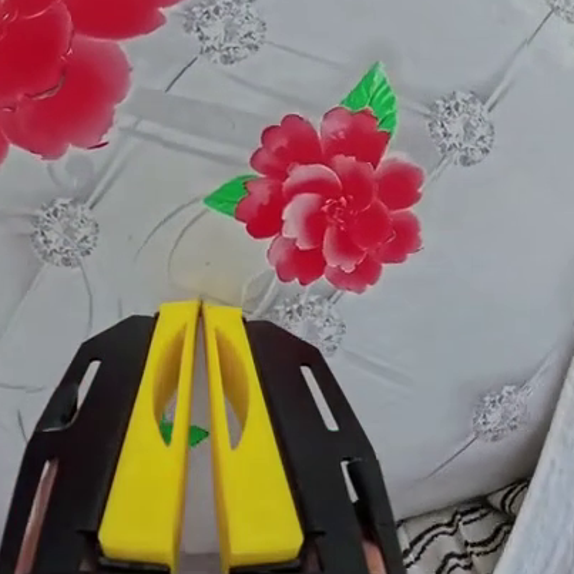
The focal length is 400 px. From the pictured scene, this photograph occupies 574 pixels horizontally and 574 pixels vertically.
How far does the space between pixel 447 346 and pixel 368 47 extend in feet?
0.590

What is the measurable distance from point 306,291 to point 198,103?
0.392 ft

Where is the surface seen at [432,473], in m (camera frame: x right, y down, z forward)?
(0.107, 0.129, 0.259)

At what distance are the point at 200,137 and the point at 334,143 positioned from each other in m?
0.073

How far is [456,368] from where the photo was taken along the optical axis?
24.1 centimetres

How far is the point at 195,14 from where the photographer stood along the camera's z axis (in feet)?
0.620

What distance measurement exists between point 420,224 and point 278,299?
0.093m

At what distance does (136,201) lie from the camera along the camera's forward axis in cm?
20.8

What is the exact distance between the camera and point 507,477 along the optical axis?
277 mm

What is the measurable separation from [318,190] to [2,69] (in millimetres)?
207

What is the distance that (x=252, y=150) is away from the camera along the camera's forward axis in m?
0.208

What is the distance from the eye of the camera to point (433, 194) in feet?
0.727

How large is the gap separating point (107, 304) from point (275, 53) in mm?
172

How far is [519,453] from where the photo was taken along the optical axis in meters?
0.266

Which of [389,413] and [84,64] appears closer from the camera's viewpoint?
[84,64]

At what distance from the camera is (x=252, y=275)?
0.723 ft

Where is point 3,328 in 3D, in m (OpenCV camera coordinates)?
(-0.183, 0.026, 0.215)

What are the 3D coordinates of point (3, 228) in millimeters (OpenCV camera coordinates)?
(-172, -38, 203)

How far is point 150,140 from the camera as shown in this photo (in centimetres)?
20.2

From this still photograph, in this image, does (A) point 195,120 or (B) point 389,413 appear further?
(B) point 389,413
